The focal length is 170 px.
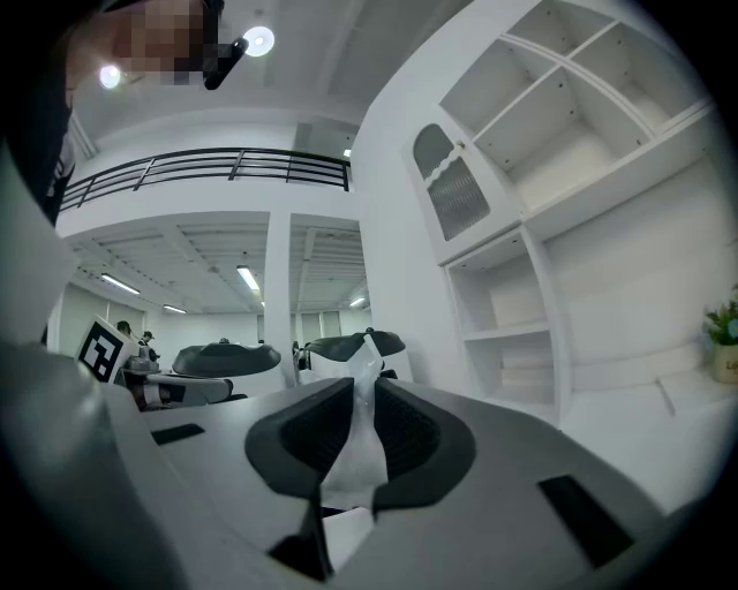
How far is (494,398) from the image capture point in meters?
0.491

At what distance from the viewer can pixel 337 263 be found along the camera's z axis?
3656 mm

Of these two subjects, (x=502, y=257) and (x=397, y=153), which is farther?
(x=397, y=153)

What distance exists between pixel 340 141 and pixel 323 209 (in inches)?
110.58

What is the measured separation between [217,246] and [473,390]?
140.35 inches

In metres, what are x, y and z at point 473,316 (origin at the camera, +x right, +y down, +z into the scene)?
(0.374, 0.087, 0.566)

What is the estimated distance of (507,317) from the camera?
582mm

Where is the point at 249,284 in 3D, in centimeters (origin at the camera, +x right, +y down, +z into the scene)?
(-250.0, -17.0, 325.4)

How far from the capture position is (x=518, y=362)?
1.717 feet

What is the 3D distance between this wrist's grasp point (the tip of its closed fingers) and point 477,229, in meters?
0.520

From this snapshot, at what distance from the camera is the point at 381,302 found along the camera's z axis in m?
1.581

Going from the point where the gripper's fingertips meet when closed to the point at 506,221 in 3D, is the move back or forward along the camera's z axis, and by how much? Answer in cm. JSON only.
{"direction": "forward", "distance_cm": 25.2}

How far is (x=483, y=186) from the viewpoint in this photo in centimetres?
40.3

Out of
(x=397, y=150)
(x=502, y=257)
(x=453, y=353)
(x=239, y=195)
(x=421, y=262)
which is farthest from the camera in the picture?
(x=239, y=195)

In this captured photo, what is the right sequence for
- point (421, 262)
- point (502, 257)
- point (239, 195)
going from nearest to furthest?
1. point (502, 257)
2. point (421, 262)
3. point (239, 195)

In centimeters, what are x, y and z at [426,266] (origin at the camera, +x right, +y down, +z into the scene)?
(34.7, -15.4, 101.9)

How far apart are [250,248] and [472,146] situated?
126.74 inches

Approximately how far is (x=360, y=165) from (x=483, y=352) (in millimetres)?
2482

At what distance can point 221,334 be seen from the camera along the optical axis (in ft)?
17.174

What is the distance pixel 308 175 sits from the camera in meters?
2.262

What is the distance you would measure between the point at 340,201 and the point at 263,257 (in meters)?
1.913

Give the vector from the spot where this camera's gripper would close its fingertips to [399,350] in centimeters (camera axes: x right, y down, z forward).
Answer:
(17.4, 26.5, 80.1)

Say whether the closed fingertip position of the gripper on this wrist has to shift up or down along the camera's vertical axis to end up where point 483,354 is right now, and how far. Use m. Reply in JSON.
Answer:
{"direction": "down", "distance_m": 0.171}

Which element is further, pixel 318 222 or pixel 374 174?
pixel 318 222

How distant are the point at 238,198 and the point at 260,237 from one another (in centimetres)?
96.8

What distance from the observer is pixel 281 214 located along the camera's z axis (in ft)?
5.493

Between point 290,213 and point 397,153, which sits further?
point 290,213
